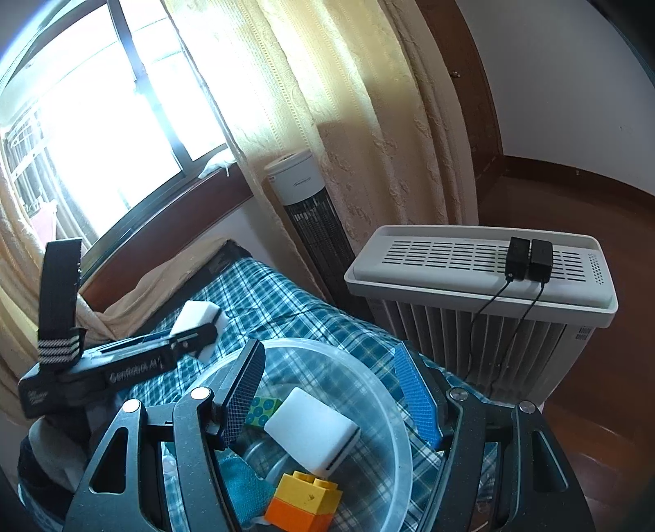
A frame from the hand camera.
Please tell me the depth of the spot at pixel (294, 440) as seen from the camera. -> 5.6 in or so.
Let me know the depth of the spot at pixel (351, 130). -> It's about 26.2 in away.
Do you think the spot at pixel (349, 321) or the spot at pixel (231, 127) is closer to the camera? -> I'd say the spot at pixel (349, 321).
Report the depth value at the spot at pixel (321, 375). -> 8.2 in or so.
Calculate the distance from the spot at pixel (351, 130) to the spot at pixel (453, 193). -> That's roughly 22.4 in.
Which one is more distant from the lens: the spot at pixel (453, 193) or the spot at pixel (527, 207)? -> Looks like the spot at pixel (527, 207).
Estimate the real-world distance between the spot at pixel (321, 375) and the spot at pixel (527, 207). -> I get 74.3 in.
